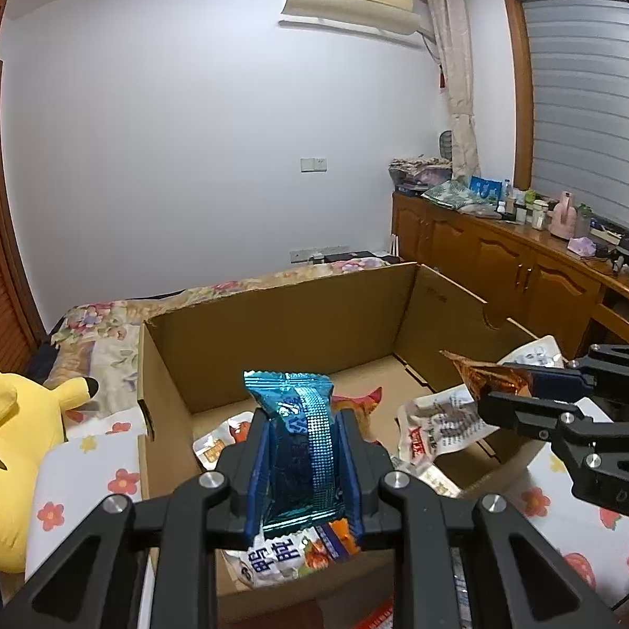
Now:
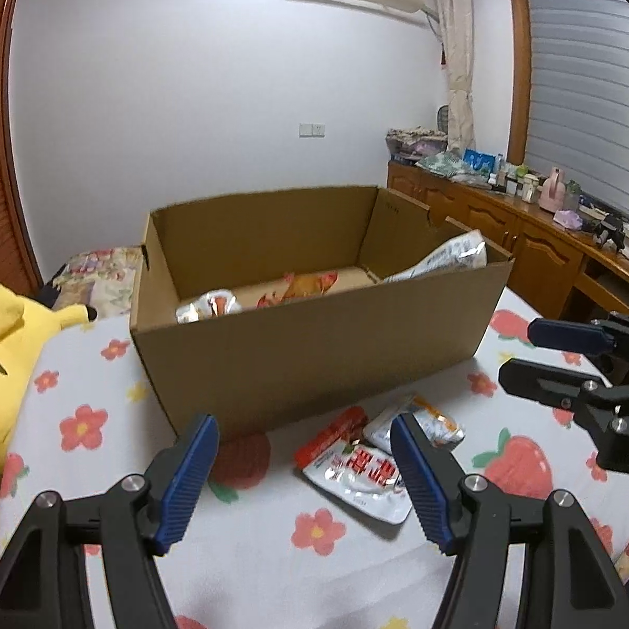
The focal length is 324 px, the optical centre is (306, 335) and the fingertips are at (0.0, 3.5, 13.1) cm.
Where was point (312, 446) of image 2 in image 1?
[371, 618]
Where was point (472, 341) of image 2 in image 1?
[528, 455]
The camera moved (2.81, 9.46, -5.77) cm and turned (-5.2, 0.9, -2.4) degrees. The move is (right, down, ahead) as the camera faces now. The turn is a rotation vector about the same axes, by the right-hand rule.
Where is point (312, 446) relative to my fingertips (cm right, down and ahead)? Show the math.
In image 1: (371, 618)
Lens distortion: too large to triangulate
Estimated depth ≈ 22.2 cm
Right of the camera ≈ 0.4 cm
Down from the camera ≈ 8.0 cm
From the fingertips = (right, down, depth) - fingertips = (0.4, 8.0, 22.2) - (0.0, 3.5, 13.1) = (0.4, 4.5, 9.1) cm
Between the fingers? no
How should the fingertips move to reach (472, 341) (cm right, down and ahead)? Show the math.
In image 1: (528, 455)
Lens distortion: too large to triangulate
Estimated depth ≈ 29.7 cm
Right of the camera ≈ 16.9 cm
Down from the camera ≈ 0.7 cm
From the fingertips = (right, down, depth) - fingertips = (16.9, 0.7, 29.7) - (0.0, 3.5, 13.1) = (16.9, -2.8, 16.6) cm
Between the fingers? no
